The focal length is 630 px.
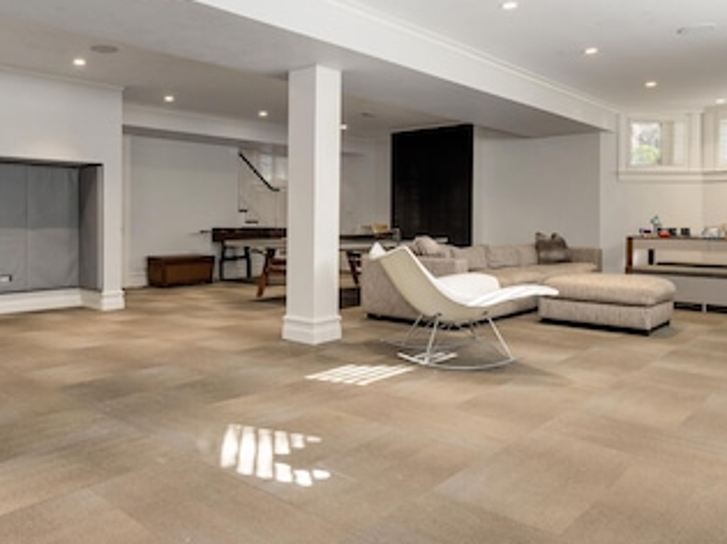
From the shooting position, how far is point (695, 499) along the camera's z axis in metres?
2.78

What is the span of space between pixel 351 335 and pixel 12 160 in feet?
14.1

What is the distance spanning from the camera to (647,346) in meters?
5.83

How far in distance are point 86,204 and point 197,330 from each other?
2.71m

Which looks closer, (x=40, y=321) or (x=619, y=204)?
(x=40, y=321)

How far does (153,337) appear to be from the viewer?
556 centimetres

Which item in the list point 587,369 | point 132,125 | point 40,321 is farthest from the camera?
point 132,125

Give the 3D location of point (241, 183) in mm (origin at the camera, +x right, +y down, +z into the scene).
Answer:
(-2322, -1670, 11426)

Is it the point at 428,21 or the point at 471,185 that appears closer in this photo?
the point at 428,21

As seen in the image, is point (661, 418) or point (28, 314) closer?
point (661, 418)

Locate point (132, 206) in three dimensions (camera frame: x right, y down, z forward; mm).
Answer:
(-3700, -1056, 9571)

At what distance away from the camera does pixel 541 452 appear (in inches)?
124

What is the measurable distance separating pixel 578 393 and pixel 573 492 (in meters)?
1.57

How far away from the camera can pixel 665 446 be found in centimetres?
336

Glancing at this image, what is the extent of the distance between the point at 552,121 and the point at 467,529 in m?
7.49

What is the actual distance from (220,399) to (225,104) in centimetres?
583

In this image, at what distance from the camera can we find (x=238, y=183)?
37.1ft

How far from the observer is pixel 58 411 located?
3.40 metres

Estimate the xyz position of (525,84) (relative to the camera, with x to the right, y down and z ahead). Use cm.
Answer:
(182, -222, 756)

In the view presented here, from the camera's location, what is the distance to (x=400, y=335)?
238 inches

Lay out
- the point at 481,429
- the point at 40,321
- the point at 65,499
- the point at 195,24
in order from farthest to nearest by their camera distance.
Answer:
the point at 40,321
the point at 195,24
the point at 481,429
the point at 65,499

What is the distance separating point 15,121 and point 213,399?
451 centimetres

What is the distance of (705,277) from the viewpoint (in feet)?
27.2
